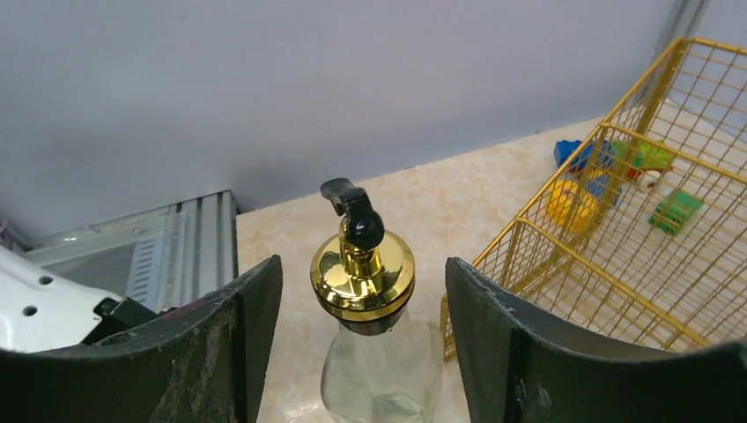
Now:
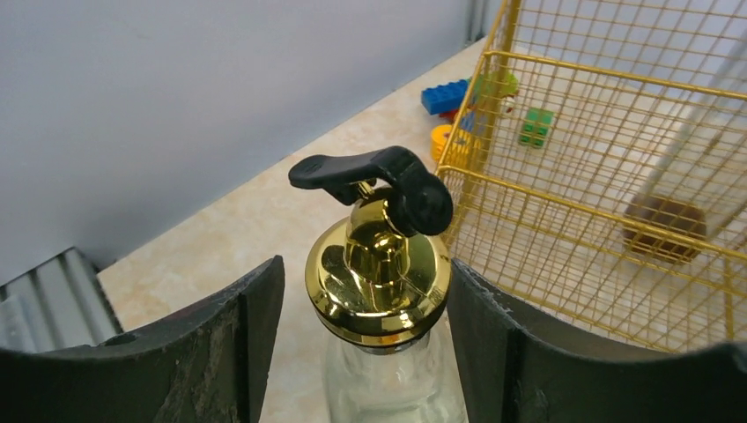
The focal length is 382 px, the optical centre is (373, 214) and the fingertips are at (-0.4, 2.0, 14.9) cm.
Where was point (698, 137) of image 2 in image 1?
out of view
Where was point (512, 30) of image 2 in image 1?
[654, 105]
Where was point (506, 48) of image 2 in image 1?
[642, 123]
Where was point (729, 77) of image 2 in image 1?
out of view
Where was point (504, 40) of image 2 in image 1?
[642, 114]
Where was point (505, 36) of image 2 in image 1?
[644, 110]
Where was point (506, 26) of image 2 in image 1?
[648, 100]
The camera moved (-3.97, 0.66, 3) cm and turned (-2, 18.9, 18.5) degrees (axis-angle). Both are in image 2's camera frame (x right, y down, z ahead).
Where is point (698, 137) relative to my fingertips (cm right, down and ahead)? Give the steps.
Match in image 1: out of view, so can't triangulate
Depth by eye ≈ 26.4 cm
Right of the camera ≈ 22.8 cm
Down from the camera ≈ -5.3 cm
Offset = (right, down, depth) - fingertips = (22.8, -5.3, 26.4) - (-0.4, 2.0, 14.9) = (23.2, -7.3, 11.5) cm
Between the fingers? no
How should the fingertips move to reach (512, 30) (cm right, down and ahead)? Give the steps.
Match in image 1: (654, 105)
Lens distortion: small
Without the rotation = (654, 105) rotated by (2, -18.9, -18.5) degrees = (455, 53)
Shift in x = 455 - 512 = -57 px
Pixels from centre = 455 - 373 = 82 px
Depth = (focal length × move right - pixels from centre × move ahead) / shift = (382 × (-3.97) - 82 × 3) / (-57) = (-1516.54 - 246) / (-57) = -1762.54 / (-57) = 30.9 cm
Right of the camera = (x - centre x) × depth / focal length = (512 - 373) × 30.9 / 382 = 11.2 cm
Down from the camera = (y - centre y) × depth / focal length = (30 - 214) × 30.9 / 382 = -14.9 cm
Offset = (right, down, depth) - fingertips = (11.2, -14.9, 30.9) - (-0.4, 2.0, 14.9) = (11.6, -16.9, 16.0) cm
Between the fingers? no
